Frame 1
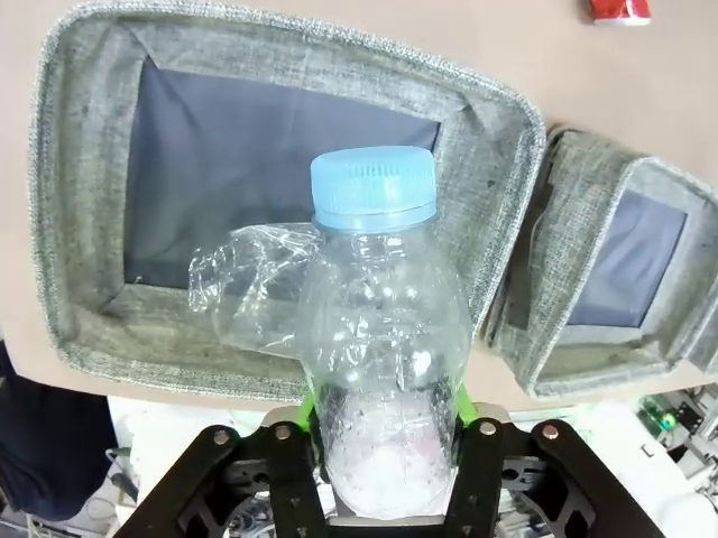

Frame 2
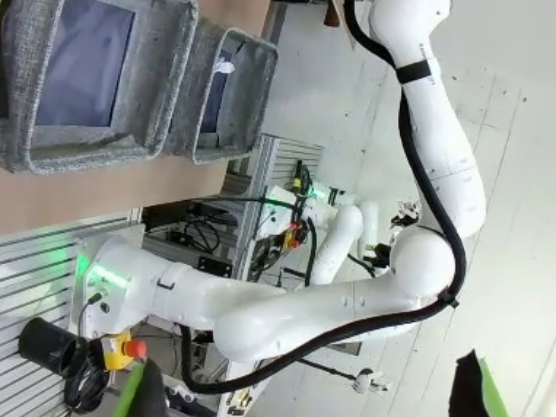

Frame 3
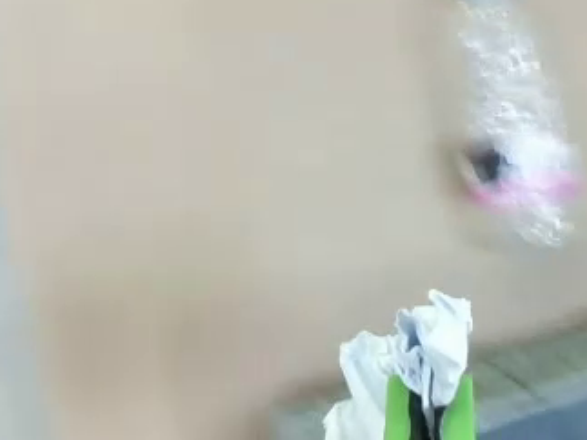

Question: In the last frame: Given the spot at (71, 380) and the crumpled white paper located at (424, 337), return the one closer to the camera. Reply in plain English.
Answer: Pretty sure it's the crumpled white paper located at (424, 337).

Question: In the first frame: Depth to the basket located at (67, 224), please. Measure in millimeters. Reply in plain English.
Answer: Around 218 millimeters.

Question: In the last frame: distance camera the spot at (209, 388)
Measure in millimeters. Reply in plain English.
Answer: Estimated at 352 millimeters.

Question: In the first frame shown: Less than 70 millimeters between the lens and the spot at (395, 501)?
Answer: no

